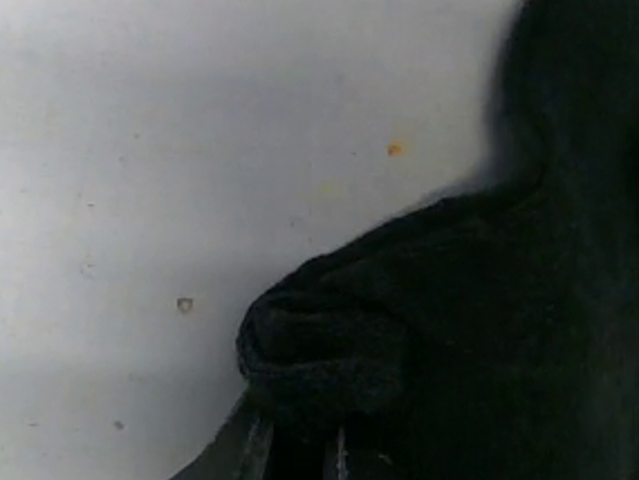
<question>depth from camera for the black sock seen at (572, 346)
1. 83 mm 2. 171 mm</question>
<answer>2</answer>
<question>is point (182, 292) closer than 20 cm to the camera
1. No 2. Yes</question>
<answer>2</answer>
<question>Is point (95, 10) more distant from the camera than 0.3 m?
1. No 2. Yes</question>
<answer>1</answer>
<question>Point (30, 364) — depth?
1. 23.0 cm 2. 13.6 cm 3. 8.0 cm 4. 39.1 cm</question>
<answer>2</answer>
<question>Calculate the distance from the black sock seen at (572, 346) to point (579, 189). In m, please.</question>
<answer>0.031 m</answer>
